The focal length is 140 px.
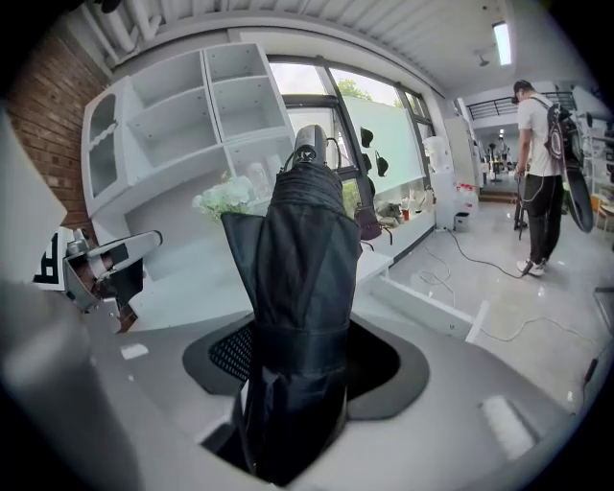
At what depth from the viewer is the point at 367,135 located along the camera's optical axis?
130.9cm

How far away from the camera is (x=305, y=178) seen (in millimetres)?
91

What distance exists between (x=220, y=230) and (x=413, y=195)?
2.157 metres

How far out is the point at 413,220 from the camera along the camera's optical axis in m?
1.400

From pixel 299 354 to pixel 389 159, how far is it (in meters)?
2.103

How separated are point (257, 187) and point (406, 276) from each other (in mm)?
1384

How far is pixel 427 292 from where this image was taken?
928 mm

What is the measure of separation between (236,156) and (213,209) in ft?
1.307

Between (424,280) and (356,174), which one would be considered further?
(356,174)

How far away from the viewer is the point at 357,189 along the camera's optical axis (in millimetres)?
1426

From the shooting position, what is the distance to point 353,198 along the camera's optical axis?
56.36 inches

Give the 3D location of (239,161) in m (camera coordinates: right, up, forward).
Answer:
(-0.316, 0.379, 0.600)

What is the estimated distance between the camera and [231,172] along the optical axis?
1.538ft

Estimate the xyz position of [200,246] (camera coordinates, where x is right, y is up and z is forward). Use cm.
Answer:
(-58.2, -2.9, 69.9)

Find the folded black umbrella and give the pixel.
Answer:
(294, 260)

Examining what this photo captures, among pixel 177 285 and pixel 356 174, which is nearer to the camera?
pixel 177 285

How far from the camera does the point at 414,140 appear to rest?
5.588ft
